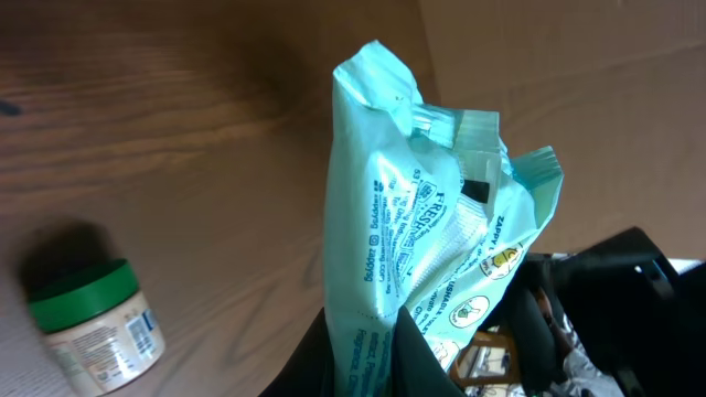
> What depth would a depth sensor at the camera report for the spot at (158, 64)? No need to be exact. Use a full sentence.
The camera sees the spot at (158, 64) at a depth of 36 centimeters.
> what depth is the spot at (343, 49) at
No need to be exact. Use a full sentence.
In this image, the depth of the spot at (343, 49) is roughly 60 centimeters.
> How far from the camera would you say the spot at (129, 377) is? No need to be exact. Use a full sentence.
The estimated depth of the spot at (129, 377) from the camera is 27 centimeters.
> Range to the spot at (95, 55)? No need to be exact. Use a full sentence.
The range from the camera to the spot at (95, 55) is 31 centimeters.
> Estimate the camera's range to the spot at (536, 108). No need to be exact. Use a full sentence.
The spot at (536, 108) appears at a camera distance of 76 centimeters.
